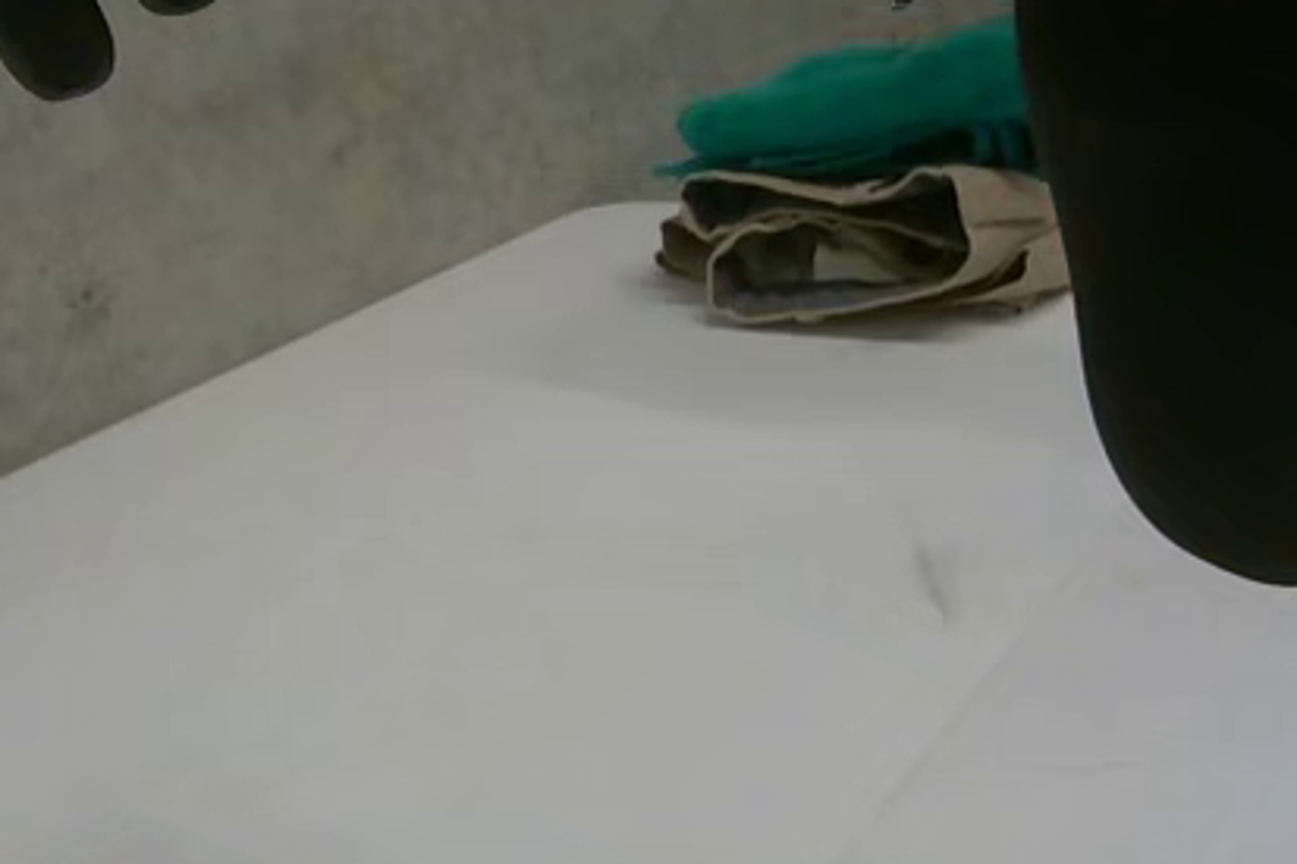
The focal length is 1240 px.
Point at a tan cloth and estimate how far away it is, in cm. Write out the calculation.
Pixel: (956, 234)
Endpoints: (861, 182), (864, 311)
Size in pixels = √((864 − 861)² + (311 − 182)²) = 129 px
True size ≈ 6.4 cm
Distance = focal length × true size ÷ size in pixels = 1240 × 6.4 ÷ 129 = 61.5 cm
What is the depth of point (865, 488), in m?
0.467
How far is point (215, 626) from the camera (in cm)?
46.6
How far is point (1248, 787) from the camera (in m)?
0.291
